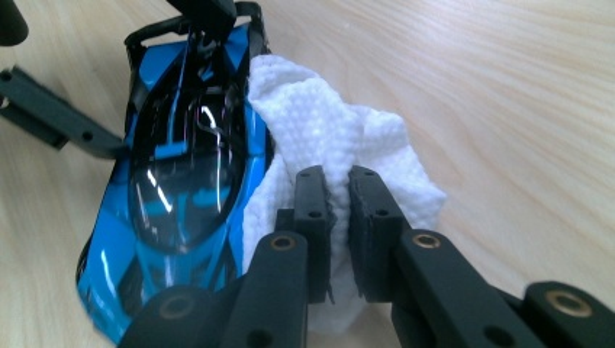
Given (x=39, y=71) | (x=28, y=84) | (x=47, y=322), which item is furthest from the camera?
(x=39, y=71)

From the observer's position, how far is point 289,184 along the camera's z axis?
96mm

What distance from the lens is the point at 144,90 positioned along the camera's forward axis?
136 millimetres

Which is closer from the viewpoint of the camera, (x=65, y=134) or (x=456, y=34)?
(x=65, y=134)

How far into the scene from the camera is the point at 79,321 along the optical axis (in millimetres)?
116

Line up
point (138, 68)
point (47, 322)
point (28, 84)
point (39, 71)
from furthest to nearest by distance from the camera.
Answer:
point (39, 71) → point (138, 68) → point (47, 322) → point (28, 84)

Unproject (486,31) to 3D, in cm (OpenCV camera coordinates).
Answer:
(9.1, -7.2, 15.9)

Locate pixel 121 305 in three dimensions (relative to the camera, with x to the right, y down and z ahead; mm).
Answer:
(-57, 40, 95)

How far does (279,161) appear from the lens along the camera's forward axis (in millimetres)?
99

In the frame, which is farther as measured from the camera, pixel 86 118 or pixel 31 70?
pixel 31 70

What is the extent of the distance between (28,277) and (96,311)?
0.200 ft

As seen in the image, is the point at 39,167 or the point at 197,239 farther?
the point at 39,167

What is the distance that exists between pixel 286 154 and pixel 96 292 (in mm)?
72

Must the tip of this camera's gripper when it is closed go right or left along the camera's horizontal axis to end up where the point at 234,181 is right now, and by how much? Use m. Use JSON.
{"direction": "left", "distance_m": 0.033}

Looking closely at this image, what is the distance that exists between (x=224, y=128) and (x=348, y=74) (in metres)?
0.077

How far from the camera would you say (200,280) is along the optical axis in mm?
95

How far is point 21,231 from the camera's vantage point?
143mm

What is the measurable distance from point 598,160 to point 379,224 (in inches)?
4.05

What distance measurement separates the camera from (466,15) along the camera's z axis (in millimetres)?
168

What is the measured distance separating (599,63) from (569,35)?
0.069ft

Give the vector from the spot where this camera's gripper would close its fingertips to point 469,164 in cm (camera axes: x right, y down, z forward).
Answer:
(5.4, -1.0, 1.0)

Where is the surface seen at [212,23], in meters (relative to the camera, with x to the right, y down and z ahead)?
(-0.042, -0.066, 0.139)

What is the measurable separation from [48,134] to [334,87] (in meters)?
0.116

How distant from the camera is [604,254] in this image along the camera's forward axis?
0.098 metres

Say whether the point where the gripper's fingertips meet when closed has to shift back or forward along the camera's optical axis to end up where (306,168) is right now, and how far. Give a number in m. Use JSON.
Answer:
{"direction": "back", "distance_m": 0.023}

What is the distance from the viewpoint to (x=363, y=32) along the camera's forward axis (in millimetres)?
175

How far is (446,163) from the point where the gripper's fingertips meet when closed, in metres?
0.049
